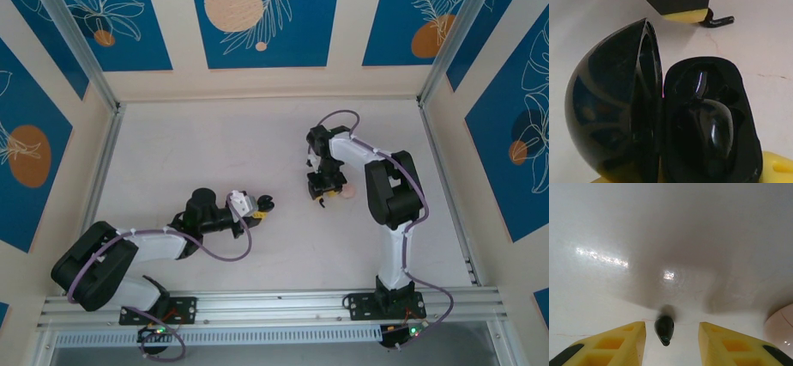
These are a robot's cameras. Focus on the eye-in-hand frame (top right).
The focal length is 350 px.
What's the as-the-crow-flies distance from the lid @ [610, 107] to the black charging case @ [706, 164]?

23 millimetres.

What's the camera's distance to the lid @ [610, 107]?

73 millimetres.

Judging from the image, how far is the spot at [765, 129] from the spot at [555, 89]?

164 millimetres.

